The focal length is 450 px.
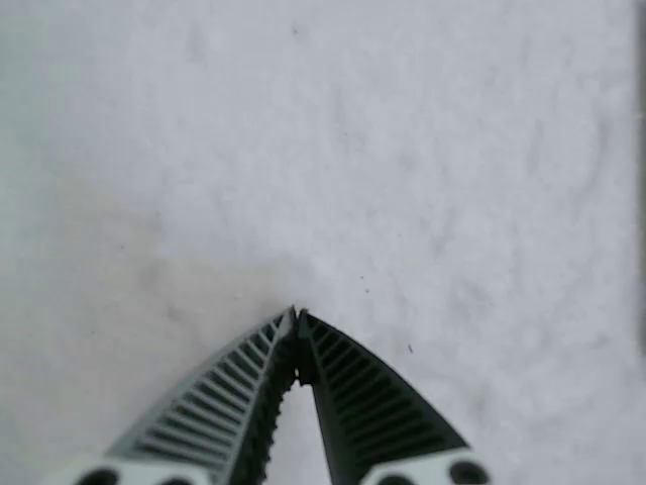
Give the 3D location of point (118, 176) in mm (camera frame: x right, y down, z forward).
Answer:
(-60, -19, 134)

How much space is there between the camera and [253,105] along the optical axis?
0.132 m

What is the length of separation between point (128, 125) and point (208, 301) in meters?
0.056

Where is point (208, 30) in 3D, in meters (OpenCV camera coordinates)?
(-0.033, -0.061, 0.132)

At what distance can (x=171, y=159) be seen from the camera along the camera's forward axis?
0.438 feet

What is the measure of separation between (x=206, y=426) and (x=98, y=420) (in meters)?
0.070

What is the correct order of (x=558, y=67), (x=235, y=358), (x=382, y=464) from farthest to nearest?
(x=558, y=67)
(x=235, y=358)
(x=382, y=464)

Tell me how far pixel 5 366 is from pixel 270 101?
4.43 inches

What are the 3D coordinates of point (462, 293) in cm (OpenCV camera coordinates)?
(4.1, 1.5, 13.2)

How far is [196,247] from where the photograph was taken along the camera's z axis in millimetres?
134

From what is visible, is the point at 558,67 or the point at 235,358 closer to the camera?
the point at 235,358

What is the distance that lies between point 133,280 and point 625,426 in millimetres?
150

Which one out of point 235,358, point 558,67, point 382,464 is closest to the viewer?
point 382,464

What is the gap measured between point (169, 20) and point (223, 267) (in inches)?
2.87

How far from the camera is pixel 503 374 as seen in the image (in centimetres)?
13.3

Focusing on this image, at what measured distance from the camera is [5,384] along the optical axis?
0.453 ft

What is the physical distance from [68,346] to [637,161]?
0.174m

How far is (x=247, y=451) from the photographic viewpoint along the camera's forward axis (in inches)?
3.28

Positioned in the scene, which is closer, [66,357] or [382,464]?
[382,464]

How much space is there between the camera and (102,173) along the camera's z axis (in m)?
0.134

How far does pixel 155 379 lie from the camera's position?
0.447 feet

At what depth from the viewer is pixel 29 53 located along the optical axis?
134 millimetres
